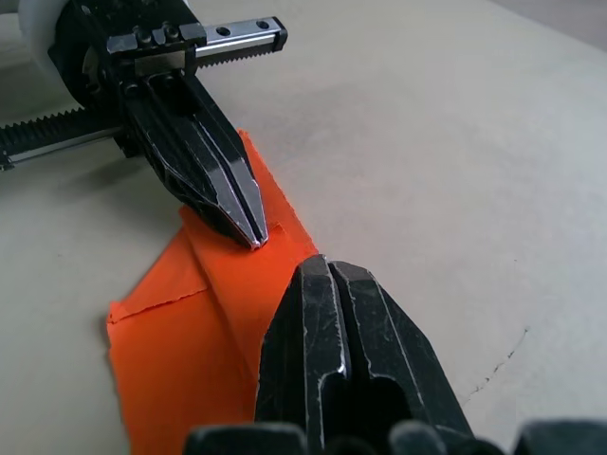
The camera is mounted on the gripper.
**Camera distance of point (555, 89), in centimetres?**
20.6 centimetres

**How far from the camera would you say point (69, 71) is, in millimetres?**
144 millimetres

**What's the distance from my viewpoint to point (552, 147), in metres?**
0.172 metres

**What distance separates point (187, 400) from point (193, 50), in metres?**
0.120 metres

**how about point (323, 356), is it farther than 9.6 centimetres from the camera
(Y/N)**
N

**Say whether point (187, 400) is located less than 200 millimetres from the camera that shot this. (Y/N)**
Y

